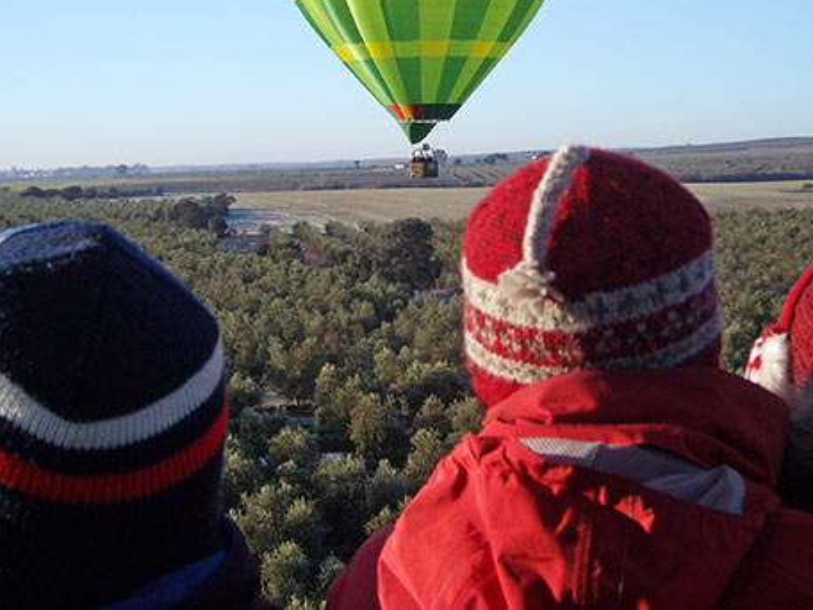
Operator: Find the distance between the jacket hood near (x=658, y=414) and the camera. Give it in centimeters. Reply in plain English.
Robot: 92.9 centimeters from the camera.
